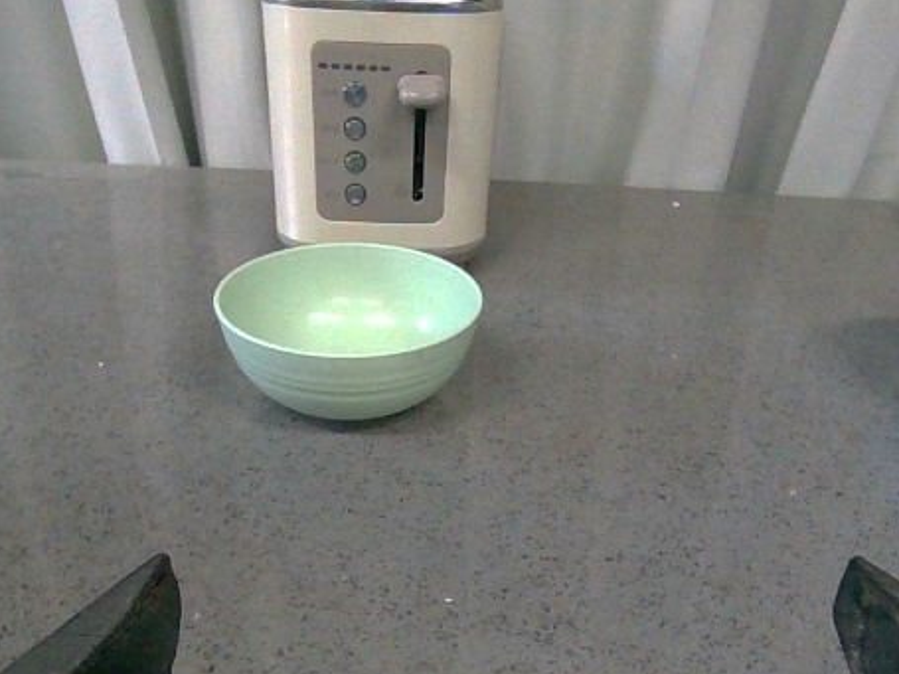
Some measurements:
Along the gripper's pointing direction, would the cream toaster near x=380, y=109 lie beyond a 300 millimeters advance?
yes

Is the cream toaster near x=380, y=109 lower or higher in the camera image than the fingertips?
higher

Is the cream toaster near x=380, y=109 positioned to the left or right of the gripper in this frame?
left

